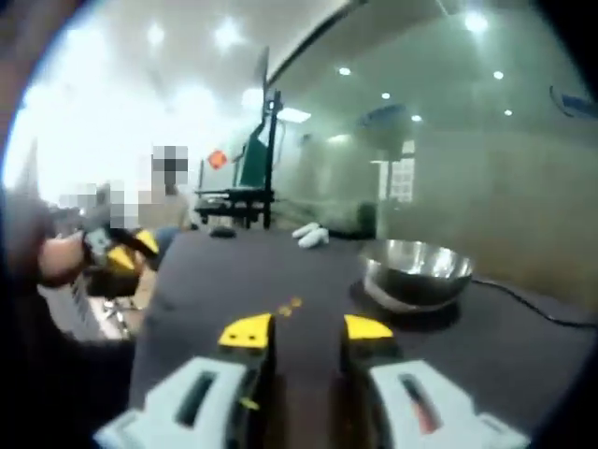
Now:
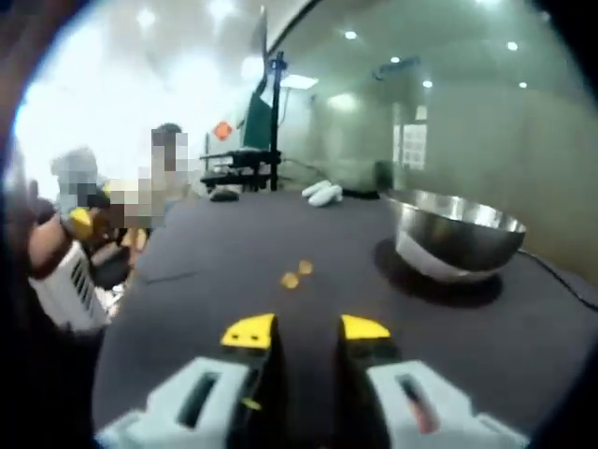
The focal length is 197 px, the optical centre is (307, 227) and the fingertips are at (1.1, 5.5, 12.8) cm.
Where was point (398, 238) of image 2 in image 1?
[365, 282]
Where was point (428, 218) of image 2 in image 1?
[386, 271]
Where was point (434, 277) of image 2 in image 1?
[392, 310]
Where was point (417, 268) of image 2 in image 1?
[380, 304]
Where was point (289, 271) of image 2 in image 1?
[283, 305]
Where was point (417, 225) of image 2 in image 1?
[378, 275]
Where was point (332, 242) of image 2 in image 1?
[317, 282]
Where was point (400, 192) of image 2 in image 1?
[374, 242]
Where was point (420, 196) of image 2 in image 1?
[389, 246]
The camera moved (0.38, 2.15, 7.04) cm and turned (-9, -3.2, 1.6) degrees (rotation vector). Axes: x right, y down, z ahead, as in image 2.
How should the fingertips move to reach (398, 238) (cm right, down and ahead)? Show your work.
In image 1: (365, 282)
Lens distortion: small
Without the rotation = (365, 282) rotated by (9, 3.2, -1.6) degrees = (376, 249)
Shift in x = 376 - 398 = -22 px
Pixels from centre = 376 - 307 = 69 px
Depth = (focal length * move right - pixels from centre * move ahead) / shift = (197 * 0.38 - 69 * 7.04) / (-22) = (74.86 - 485.76) / (-22) = -410.9 / (-22) = 18.7 cm
Right of the camera ≈ 9.3 cm
Down from the camera ≈ 1.1 cm
Offset = (right, down, depth) - fingertips = (9.3, 1.1, 18.7) - (1.1, 5.5, 12.8) = (8.2, -4.4, 5.9) cm
Between the fingers? no
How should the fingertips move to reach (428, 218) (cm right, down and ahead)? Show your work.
In image 1: (386, 271)
Lens distortion: too large to triangulate
Estimated depth ≈ 14.0 cm
Right of the camera ≈ 9.9 cm
Down from the camera ≈ -0.7 cm
Offset = (right, down, depth) - fingertips = (9.9, -0.7, 14.0) - (1.1, 5.5, 12.8) = (8.8, -6.2, 1.2) cm
Between the fingers? no
